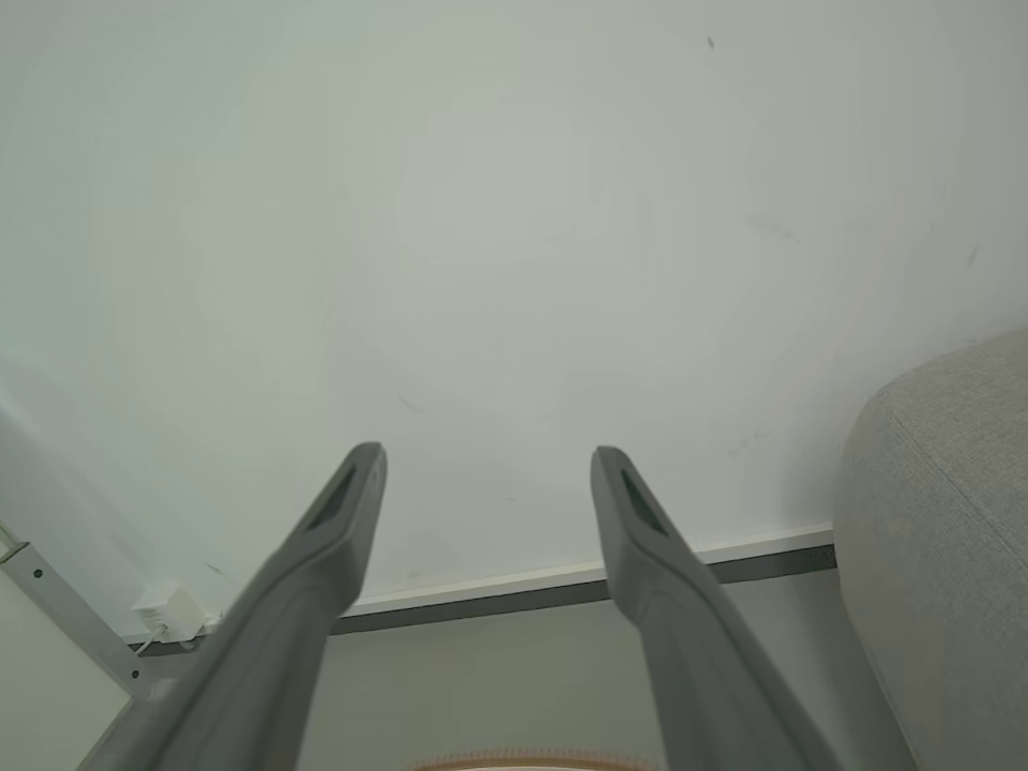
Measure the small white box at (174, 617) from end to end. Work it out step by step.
Physical span ~ 11.4 cm
Endpoints: (151, 589), (192, 639)
Span in the image = sqrt((192 - 151)**2 + (639 - 589)**2) = 65 px
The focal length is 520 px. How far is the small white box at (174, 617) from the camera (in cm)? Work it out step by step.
Distance = focal length * physical span / span in the image = 520 * 11.4 / 65 = 91.2 cm
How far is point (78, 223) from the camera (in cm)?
60.0
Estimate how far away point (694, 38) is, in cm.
41.3
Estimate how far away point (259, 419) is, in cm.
69.6
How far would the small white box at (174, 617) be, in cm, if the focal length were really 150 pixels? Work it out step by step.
Distance = focal length * physical span / span in the image = 150 * 11.4 / 65 = 26.3 cm
